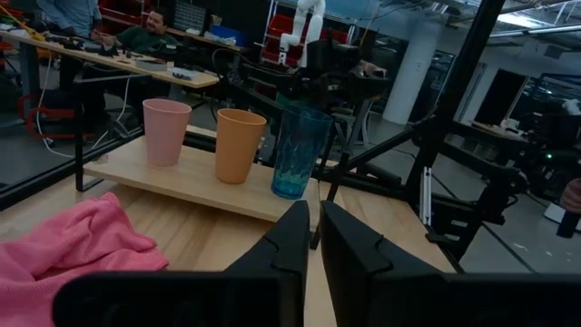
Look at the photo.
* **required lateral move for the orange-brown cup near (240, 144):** Left
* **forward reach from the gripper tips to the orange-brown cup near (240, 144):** 0.387 meters
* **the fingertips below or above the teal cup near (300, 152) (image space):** Below
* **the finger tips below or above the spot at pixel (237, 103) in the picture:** Below
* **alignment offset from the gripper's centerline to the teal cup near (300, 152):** Right by 0.001 meters, then down by 0.094 meters
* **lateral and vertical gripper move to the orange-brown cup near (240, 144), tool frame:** Left by 0.101 meters, then down by 0.080 meters
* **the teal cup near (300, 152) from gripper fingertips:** 0.401 meters
